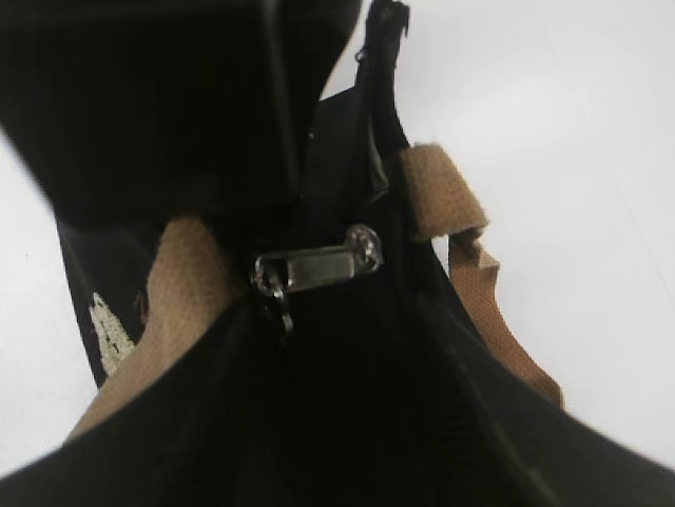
**Question:** How far are the pincers' tips from the zipper near (x=315, y=264) (millimeters)? A rough figure will do.
**Answer:** 25 millimetres

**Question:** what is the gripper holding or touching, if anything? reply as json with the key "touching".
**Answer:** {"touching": "black and tan fabric item"}

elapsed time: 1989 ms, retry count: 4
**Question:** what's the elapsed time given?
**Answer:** the elapsed time is 1989 ms.

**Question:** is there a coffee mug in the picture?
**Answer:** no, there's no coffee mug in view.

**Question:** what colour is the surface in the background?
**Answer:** the surface in the background is white.

